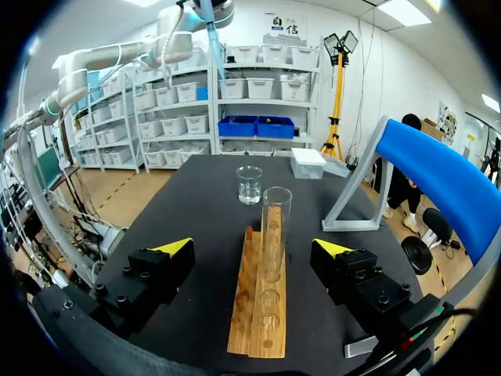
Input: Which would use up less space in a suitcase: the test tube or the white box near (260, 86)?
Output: the test tube
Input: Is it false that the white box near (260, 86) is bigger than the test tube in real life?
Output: no
